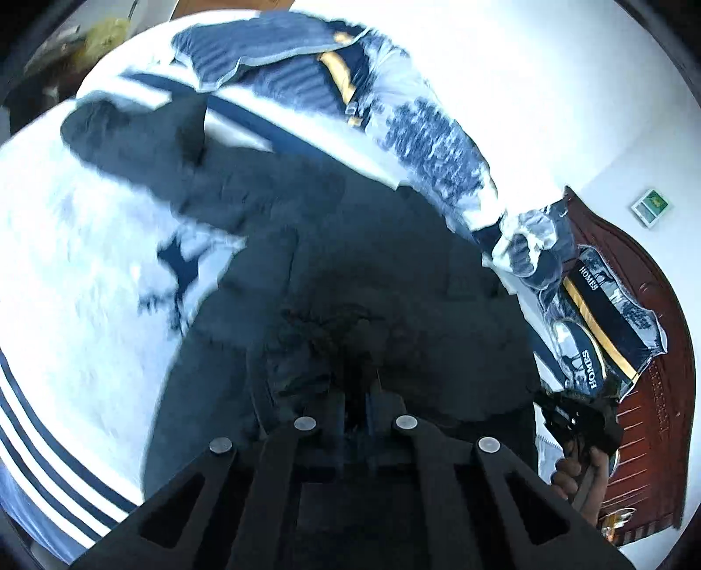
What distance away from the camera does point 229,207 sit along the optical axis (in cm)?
22.6

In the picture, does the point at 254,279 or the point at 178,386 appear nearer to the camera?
the point at 178,386

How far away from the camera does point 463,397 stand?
28.7 cm

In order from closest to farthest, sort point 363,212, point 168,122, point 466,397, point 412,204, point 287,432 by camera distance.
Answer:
point 287,432
point 168,122
point 466,397
point 363,212
point 412,204

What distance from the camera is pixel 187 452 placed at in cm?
13.4

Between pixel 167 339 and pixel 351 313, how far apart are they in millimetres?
165

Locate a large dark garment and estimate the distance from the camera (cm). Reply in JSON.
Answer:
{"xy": [329, 262], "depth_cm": 26.8}

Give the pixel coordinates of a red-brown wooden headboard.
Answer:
(675, 365)

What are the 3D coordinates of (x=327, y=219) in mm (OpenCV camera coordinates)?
(-26, -96, 303)

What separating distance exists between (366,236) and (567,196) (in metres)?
2.093

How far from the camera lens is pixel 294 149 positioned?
424mm

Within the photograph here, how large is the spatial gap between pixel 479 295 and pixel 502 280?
11.03 inches

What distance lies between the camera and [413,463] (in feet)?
0.201

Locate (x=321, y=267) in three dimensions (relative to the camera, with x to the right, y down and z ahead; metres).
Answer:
(-0.027, -0.033, 0.259)

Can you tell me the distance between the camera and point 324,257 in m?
0.267

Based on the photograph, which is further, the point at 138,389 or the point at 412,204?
the point at 412,204

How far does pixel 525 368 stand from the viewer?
0.391 metres

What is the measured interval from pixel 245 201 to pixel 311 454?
0.245 meters

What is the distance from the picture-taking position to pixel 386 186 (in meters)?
0.441
